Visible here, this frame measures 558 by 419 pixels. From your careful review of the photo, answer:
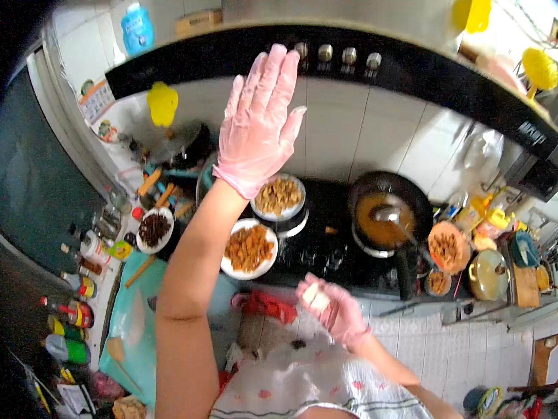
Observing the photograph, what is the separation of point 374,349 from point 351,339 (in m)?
0.056

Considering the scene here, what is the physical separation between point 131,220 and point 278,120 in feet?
3.239

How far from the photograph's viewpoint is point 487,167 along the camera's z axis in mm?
534

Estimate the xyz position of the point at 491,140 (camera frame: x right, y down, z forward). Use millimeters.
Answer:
(737, -265, 446)

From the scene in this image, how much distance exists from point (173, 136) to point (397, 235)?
0.918 meters

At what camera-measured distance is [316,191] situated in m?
0.856

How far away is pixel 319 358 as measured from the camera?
333 millimetres

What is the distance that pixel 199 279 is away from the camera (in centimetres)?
25.9

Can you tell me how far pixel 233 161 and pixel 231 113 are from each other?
0.197 ft

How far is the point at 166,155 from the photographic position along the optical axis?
737 mm

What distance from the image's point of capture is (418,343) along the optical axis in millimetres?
1116

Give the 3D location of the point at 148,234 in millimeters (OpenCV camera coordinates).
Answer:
(-607, 106, 851)

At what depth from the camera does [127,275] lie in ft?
2.573

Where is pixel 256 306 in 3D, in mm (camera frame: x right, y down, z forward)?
(-139, 537, 1115)

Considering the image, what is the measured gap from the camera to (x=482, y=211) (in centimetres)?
67.3

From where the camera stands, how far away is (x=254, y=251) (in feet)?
2.392
